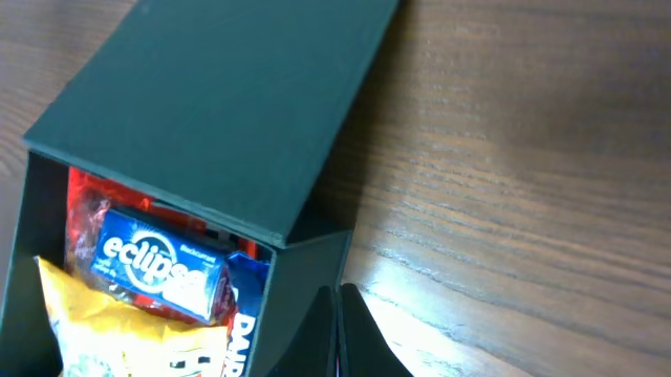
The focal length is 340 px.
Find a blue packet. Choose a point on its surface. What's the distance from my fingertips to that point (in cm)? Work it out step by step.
Where the fingertips would meet: pixel (331, 311), depth: about 9.5 cm
Blue packet: pixel (154, 262), depth: about 17.8 cm
Ahead = object depth - fingertip depth = 17.8 - 9.5 = 8.3 cm
Right of the fingertips: about -9.3 cm
Down from the fingertips: about 0.5 cm
Total distance = sqrt(ahead^2 + right^2 + down^2) = sqrt(8.3^2 + (-9.3)^2 + 0.5^2) = 12.5 cm
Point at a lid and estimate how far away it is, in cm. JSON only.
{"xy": [199, 113], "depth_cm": 17.9}
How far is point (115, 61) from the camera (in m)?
0.223
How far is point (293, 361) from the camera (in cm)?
6.0
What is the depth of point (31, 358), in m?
0.246
